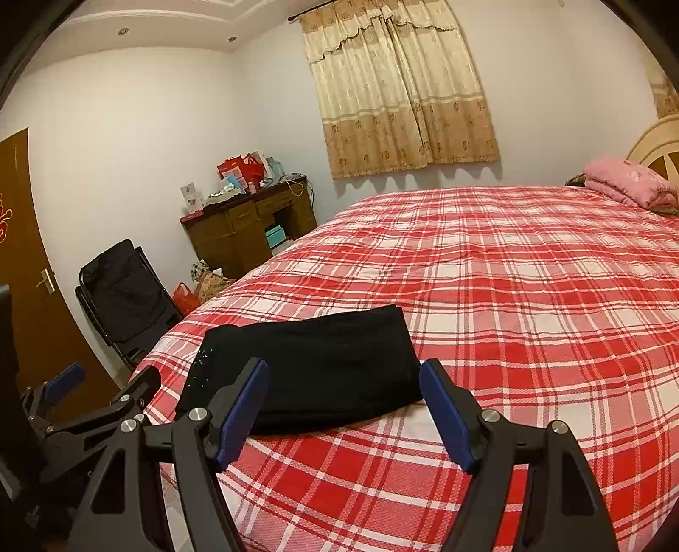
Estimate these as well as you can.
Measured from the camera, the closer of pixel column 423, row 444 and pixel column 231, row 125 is pixel column 423, row 444.
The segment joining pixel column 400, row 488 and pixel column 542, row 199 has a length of 115cm.
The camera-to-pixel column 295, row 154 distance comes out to 232cm.
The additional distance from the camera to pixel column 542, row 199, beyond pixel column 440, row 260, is 29cm.
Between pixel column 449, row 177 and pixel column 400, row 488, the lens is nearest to pixel column 400, row 488.
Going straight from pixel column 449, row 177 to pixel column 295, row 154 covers 149cm.
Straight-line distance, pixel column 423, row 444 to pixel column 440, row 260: 39cm.
